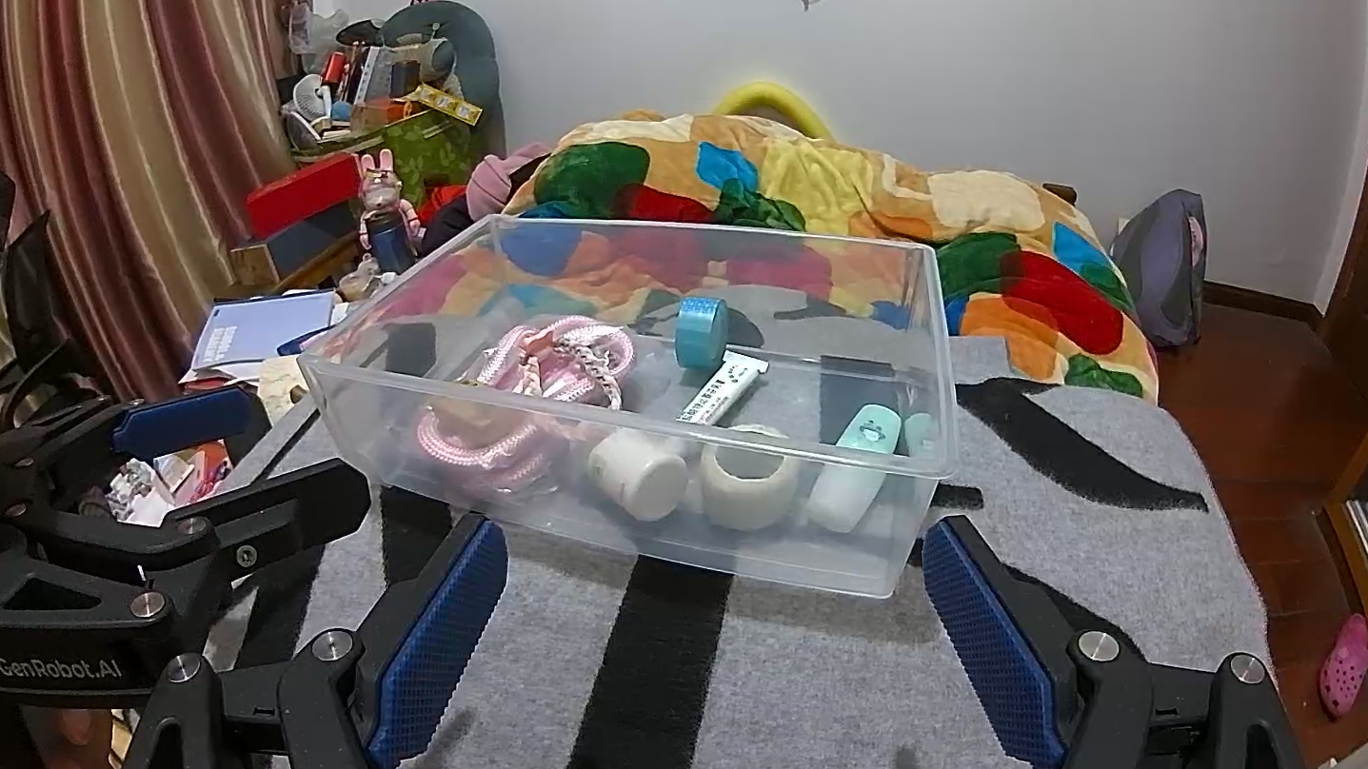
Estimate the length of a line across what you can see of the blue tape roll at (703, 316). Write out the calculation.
Physical size ≈ 3.6 cm
Edges: (697, 368), (705, 297)
Apparent size = √((705 − 697)² + (368 − 297)²) = 71 px
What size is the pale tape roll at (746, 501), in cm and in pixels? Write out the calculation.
Physical size ≈ 2.9 cm
Edges: (700, 482), (794, 498)
Apparent size = √((794 − 700)² + (498 − 482)²) = 95 px
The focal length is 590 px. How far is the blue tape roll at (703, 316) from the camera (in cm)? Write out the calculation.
Distance = focal length × physical size / apparent size = 590 × 3.6 / 71 = 29.9 cm
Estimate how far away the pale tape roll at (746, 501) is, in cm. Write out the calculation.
Distance = focal length × physical size / apparent size = 590 × 2.9 / 95 = 18.0 cm
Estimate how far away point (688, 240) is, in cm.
30.2
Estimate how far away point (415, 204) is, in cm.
147.8
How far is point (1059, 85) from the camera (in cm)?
131.3
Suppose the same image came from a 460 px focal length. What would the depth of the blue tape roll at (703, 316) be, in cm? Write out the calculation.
Distance = focal length × physical size / apparent size = 460 × 3.6 / 71 = 23.3 cm
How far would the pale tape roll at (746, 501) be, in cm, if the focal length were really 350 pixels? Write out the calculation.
Distance = focal length × physical size / apparent size = 350 × 2.9 / 95 = 10.7 cm
